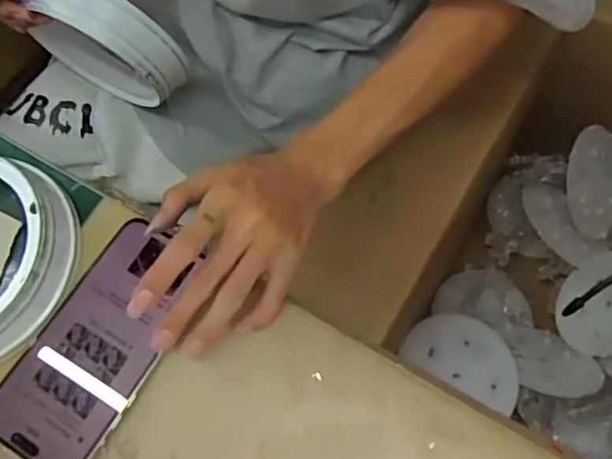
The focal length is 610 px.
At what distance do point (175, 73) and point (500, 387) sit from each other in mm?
464

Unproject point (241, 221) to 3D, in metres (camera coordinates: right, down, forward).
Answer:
(-0.039, -0.005, 0.376)

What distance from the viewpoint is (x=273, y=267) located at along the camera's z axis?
389 millimetres

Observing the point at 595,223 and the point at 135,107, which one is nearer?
the point at 135,107

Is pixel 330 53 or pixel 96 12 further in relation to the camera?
pixel 330 53

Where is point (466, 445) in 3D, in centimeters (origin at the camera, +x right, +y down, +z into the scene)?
(9.6, 12.9, 36.8)

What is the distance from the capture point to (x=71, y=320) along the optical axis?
399 millimetres

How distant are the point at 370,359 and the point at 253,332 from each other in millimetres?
76

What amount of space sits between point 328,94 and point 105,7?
207mm

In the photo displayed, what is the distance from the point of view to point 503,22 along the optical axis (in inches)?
16.90

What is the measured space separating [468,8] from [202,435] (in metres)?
0.34

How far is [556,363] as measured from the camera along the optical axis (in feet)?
2.32

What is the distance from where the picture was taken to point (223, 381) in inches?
15.20

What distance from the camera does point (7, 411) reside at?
380 millimetres

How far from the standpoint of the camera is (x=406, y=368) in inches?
15.16

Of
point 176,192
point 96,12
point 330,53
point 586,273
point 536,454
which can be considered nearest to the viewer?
point 536,454

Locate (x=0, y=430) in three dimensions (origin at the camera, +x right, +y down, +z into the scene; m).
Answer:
(-0.182, 0.119, 0.376)

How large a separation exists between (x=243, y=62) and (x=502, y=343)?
0.41 metres

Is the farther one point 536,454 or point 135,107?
point 135,107

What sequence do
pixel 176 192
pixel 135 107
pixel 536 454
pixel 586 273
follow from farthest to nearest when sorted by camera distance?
pixel 586 273 → pixel 135 107 → pixel 176 192 → pixel 536 454

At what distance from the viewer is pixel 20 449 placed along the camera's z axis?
37.2cm

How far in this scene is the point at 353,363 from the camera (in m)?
0.39

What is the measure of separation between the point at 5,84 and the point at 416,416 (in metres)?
0.66
